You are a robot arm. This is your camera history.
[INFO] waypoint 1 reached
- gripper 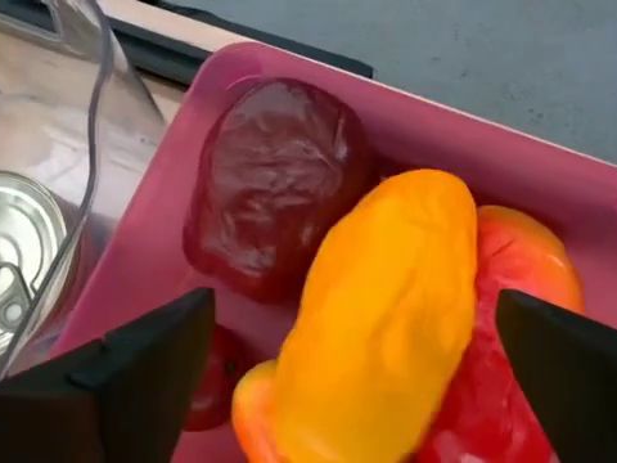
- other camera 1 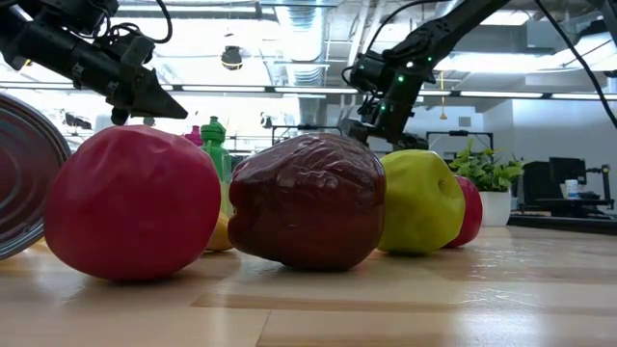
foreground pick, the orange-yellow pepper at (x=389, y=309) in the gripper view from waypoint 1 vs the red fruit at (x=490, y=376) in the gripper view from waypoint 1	orange-yellow pepper
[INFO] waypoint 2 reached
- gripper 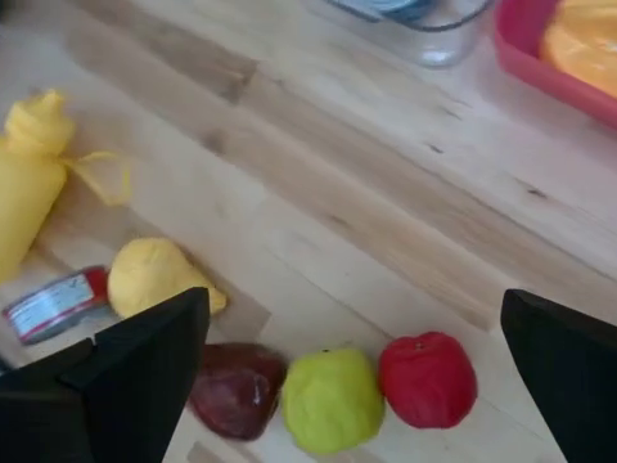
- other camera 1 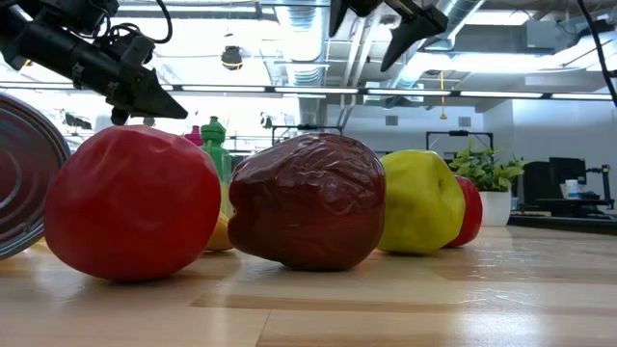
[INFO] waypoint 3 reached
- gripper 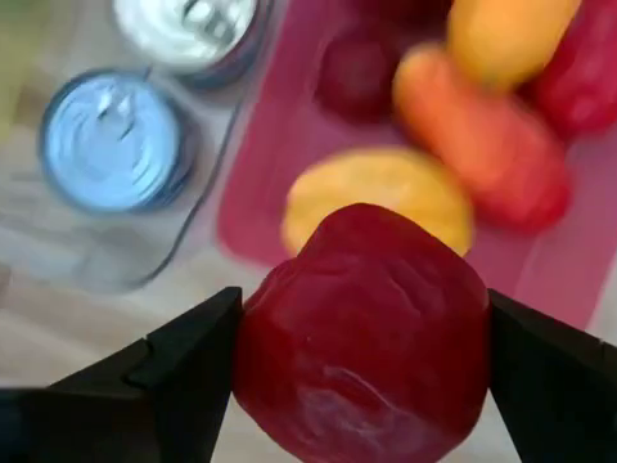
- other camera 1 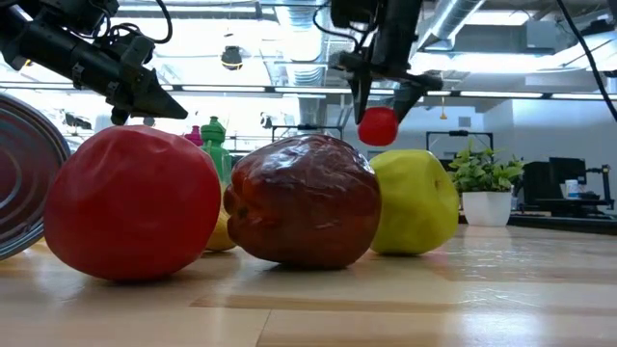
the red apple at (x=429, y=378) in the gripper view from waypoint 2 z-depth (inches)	10
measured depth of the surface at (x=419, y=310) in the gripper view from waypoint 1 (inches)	5
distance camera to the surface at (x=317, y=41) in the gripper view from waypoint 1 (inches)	49
